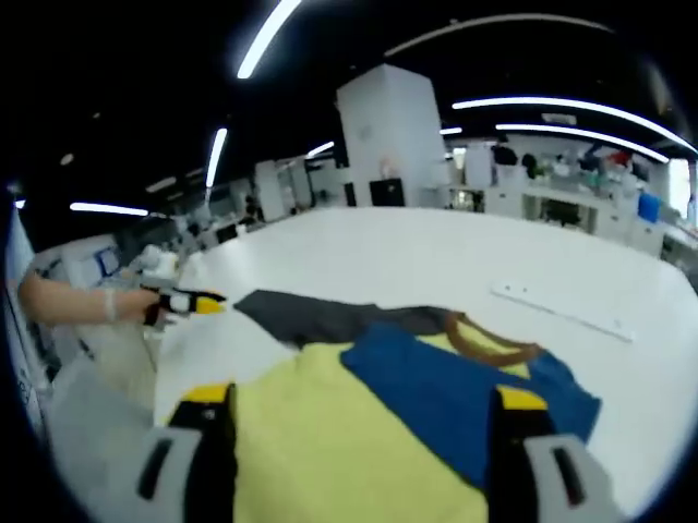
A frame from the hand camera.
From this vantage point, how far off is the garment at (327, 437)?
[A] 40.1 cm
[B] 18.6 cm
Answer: B
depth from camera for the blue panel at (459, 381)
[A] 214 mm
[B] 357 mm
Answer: A
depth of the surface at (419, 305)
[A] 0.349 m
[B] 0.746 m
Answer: A
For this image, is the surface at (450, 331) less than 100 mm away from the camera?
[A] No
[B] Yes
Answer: A
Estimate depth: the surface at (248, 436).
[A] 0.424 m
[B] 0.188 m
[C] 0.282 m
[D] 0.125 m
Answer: B
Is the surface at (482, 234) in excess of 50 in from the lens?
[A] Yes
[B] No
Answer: B
